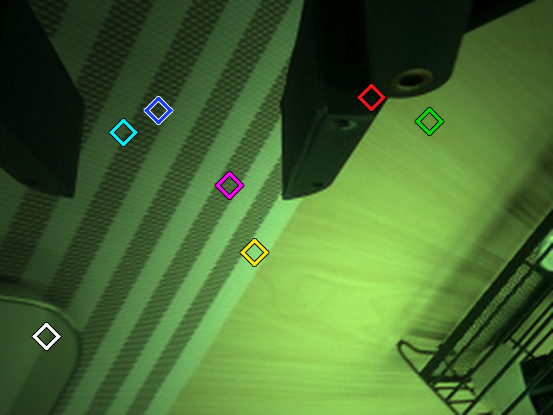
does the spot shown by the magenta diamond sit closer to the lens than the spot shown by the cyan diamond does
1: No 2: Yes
1

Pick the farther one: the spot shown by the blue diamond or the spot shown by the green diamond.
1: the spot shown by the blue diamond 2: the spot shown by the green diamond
2

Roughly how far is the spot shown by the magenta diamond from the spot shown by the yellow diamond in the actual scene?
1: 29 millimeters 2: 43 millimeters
2

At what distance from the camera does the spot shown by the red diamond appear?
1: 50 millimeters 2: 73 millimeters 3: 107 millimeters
2

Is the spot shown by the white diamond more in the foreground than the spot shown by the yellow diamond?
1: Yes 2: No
1

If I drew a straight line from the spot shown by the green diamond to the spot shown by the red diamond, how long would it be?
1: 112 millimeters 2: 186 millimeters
2

